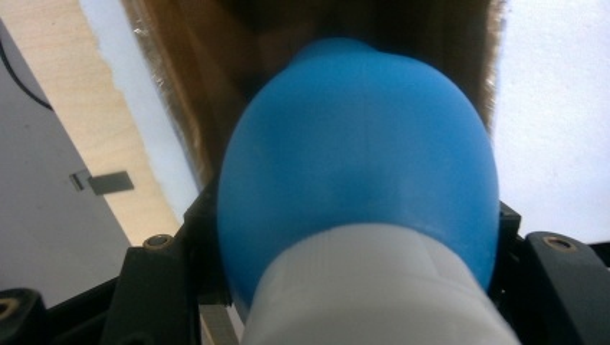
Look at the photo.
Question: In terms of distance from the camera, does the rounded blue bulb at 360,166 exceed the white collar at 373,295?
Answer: Yep

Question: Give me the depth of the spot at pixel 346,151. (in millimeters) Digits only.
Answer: 74

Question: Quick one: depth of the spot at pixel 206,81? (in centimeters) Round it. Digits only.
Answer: 12

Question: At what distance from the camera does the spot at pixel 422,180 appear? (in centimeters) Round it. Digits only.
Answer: 7

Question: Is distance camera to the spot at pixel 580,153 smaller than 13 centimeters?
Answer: Nope

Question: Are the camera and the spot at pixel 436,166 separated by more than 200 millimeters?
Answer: Nope

